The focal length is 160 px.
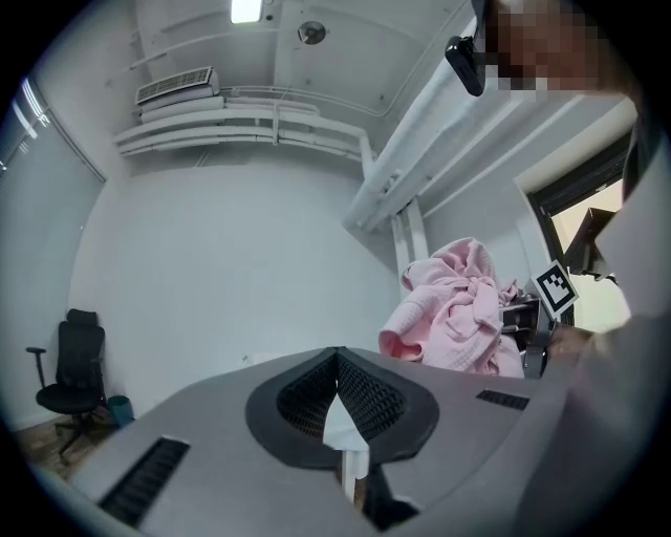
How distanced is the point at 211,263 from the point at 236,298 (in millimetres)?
359

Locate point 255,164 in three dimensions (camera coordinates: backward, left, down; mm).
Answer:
(-1420, 882, -1133)

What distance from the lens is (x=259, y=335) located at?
1.026 metres

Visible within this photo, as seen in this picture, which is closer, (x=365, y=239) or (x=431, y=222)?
(x=431, y=222)

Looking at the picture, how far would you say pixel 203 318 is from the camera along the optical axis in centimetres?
93.7

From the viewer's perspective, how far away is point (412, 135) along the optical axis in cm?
70.1

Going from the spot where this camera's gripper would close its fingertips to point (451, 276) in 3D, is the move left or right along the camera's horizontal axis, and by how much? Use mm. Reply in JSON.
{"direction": "right", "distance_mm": 161}

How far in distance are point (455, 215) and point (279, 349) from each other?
1.664 m

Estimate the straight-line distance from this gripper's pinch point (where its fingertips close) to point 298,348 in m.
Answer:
1.153

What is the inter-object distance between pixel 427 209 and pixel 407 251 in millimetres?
464

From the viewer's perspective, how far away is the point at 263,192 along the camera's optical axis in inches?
53.54

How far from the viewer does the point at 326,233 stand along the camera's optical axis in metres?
1.439

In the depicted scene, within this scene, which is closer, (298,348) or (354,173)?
(298,348)

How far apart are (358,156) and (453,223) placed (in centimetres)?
115.6

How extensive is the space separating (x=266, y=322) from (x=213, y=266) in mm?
614

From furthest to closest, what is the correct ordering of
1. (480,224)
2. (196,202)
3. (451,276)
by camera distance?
1. (196,202)
2. (480,224)
3. (451,276)

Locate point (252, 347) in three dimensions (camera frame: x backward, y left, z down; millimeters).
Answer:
(-990, 608, 571)

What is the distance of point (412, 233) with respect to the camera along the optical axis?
44.70 inches

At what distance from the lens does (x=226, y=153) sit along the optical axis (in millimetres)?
1365

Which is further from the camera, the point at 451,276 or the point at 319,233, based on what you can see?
the point at 319,233

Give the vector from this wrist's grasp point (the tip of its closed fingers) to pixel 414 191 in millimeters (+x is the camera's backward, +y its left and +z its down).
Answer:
(-866, -535, -593)

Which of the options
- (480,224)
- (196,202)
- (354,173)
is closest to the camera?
(480,224)

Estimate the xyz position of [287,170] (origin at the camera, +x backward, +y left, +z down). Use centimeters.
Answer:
(-151.5, 53.1, -106.5)

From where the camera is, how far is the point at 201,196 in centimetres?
116.8

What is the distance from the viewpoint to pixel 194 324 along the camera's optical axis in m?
0.900

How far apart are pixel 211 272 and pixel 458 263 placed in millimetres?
1435

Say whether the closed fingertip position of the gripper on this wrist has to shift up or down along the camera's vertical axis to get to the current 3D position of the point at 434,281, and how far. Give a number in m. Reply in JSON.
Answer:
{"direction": "up", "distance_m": 0.034}
